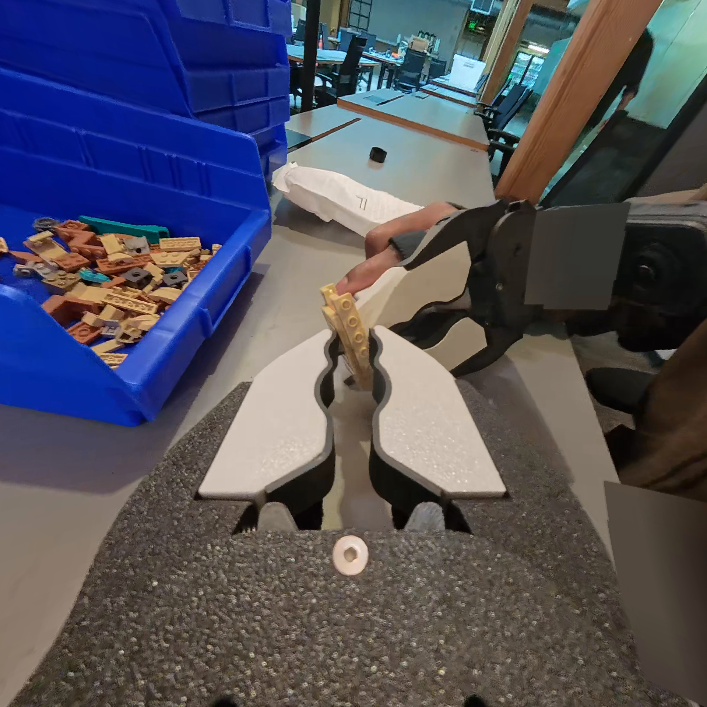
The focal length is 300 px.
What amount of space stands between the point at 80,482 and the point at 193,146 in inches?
9.54

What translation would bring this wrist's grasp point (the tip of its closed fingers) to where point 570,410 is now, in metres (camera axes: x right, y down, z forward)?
(0.178, 0.056, 0.099)

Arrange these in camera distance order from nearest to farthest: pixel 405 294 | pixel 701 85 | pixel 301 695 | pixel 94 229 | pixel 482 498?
pixel 301 695 → pixel 482 498 → pixel 405 294 → pixel 94 229 → pixel 701 85

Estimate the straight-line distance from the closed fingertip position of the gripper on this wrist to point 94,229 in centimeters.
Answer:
27.8

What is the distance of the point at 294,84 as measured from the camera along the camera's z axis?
3.368 m

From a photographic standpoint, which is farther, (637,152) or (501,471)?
(637,152)

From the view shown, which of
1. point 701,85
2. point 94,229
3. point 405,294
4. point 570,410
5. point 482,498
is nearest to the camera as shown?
point 482,498

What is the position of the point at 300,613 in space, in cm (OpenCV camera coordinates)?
(-0.8, 3.8, 4.3)

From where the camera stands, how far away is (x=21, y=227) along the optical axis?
0.838ft

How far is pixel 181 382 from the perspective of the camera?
190 millimetres

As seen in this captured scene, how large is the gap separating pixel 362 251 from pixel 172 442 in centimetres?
27.7

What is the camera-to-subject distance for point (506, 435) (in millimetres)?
76

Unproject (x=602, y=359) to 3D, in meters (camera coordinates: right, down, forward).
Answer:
(1.293, 0.032, 1.542)

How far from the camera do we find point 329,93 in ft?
10.716

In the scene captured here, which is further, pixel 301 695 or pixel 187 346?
pixel 187 346

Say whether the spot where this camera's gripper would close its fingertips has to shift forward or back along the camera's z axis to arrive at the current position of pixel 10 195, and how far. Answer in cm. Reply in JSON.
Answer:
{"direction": "forward", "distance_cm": 12.2}

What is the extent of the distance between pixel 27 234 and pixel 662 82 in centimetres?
461.5

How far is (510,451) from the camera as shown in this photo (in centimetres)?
7.2

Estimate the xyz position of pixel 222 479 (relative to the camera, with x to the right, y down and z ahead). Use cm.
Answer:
(-2.9, 2.8, 6.6)

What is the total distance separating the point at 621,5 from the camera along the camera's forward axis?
0.976 m

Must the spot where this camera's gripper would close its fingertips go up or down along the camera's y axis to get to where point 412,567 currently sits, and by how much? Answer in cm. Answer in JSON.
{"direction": "down", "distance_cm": 4.4}

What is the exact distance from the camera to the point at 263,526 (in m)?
0.057

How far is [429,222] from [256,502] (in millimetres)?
195

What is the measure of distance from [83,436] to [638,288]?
0.945ft

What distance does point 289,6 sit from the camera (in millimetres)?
317

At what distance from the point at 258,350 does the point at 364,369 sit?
11.0 centimetres

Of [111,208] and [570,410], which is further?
[111,208]
